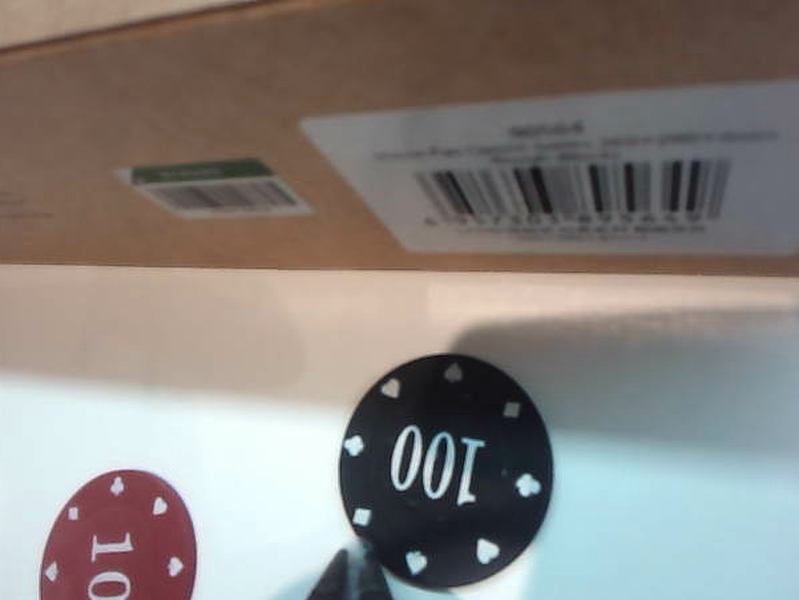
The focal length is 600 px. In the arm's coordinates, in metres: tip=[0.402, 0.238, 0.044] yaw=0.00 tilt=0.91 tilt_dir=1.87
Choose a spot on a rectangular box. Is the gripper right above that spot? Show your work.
Rectangular box: at (406, 133)
Going straight down, the gripper lands at: (388, 549)
Error right in the picture ≈ 0.020 m
Error up in the picture ≈ 0.051 m
Picture right, in the arm's axes = (cos(yaw), sin(yaw)) = (cos(0.00), sin(0.00)) = (1.000, 0.000)
Picture up, in the arm's axes = (-sin(yaw), cos(yaw)) = (0.000, 1.000)
Move = error right * picture right + error up * picture up = 0.020 * (1.000, 0.000) + 0.051 * (0.000, 1.000) = (0.020, 0.051) m
Goal = tip + move = (0.402, 0.238) + (0.020, 0.051) = (0.422, 0.289) m
Length of the move = sqrt(0.020^2 + 0.051^2) = 0.055 m
Lined up (within 0.02 m)? 0.055 >= 0.02, so no
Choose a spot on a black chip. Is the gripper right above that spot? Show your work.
Black chip: at (444, 467)
Going straight down, the gripper lands at: (388, 549)
Error right in the picture ≈ 0.010 m
Error up in the picture ≈ 0.014 m
Picture right, in the arm's axes = (cos(yaw), sin(yaw)) = (cos(0.00), sin(0.00)) = (1.000, 0.000)
Picture up, in the arm's axes = (-sin(yaw), cos(yaw)) = (0.000, 1.000)
Move = error right * picture right + error up * picture up = 0.010 * (1.000, 0.000) + 0.014 * (0.000, 1.000) = (0.010, 0.014) m
Goal = tip + move = (0.402, 0.238) + (0.010, 0.014) = (0.412, 0.252) m
Length of the move = sqrt(0.010^2 + 0.014^2) = 0.017 m
Lined up (within 0.02 m)? 0.017 < 0.02, so yes
